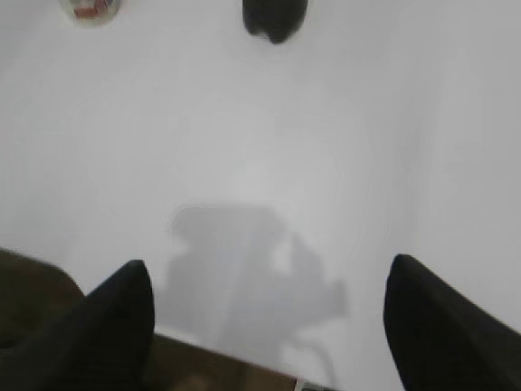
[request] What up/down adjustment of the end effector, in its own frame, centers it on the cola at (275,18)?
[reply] up by 6 centimeters
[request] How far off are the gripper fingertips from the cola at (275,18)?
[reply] around 36 centimeters
